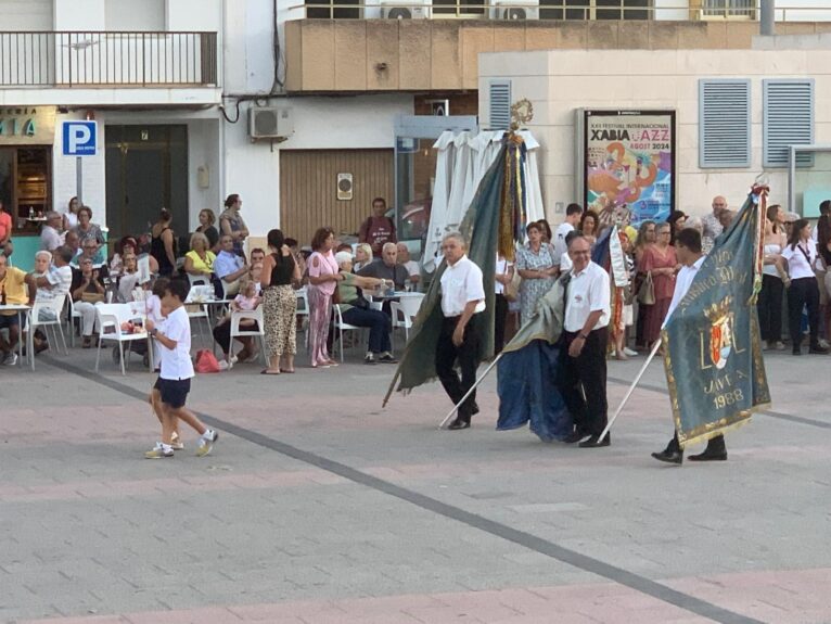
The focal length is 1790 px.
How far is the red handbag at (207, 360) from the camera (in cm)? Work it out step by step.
Opposite edges: (193, 366), (220, 366)
True size ≈ 29.1 cm
Size in the image = 220 - 193 = 27 px
Depth = focal length × true size / size in the image = 1790 × 29.1 / 27 = 1929.2 cm
